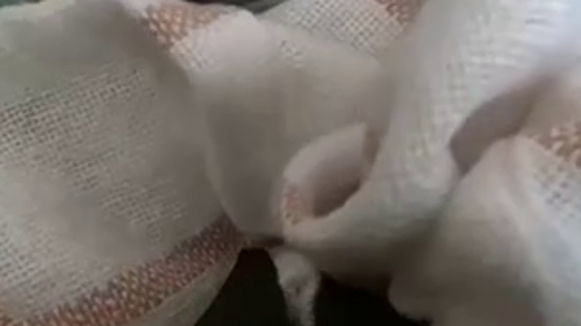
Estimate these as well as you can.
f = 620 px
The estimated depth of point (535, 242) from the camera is 2.6 in.
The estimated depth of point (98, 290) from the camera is 3.7 in.
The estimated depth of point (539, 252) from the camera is 2.6 in.
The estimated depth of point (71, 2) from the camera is 3.5 in.
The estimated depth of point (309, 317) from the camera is 3.5 in.
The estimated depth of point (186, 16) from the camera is 3.5 in.
